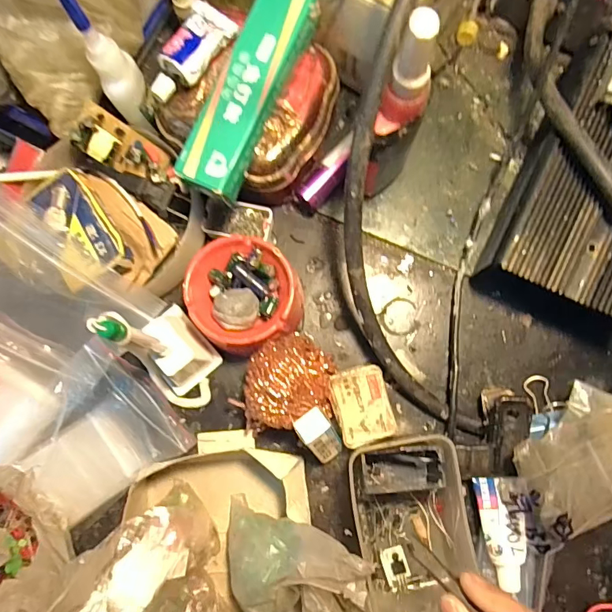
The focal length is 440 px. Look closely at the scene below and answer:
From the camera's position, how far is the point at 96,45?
29.6 centimetres

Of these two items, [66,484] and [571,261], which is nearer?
[571,261]

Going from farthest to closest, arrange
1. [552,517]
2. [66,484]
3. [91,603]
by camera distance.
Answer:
[66,484], [552,517], [91,603]

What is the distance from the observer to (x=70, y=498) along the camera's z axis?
331 millimetres

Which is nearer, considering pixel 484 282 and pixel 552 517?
pixel 552 517

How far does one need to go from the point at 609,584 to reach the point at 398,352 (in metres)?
0.237

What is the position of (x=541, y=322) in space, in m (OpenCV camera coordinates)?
(0.190, 0.014, 0.345)

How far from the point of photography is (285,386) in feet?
0.967

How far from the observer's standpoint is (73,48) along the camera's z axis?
1.027 ft

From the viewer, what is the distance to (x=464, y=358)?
343 millimetres

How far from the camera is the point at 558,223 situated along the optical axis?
0.297 metres

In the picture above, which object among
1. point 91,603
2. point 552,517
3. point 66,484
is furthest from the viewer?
point 66,484

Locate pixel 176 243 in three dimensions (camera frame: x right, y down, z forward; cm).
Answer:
(-9.7, -4.6, 34.0)

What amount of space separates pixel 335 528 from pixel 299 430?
9.5 centimetres

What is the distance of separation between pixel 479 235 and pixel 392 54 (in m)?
0.166

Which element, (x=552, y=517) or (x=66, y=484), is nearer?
(x=552, y=517)

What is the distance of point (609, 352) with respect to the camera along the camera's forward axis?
0.336m

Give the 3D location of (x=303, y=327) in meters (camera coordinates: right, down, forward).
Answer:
(-0.002, 0.019, 0.357)

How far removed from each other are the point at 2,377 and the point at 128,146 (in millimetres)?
192

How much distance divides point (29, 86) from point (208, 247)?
165mm

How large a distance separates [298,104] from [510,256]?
18.1cm

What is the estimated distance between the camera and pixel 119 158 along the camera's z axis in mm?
353

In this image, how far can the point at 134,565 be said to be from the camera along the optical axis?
27.6 centimetres
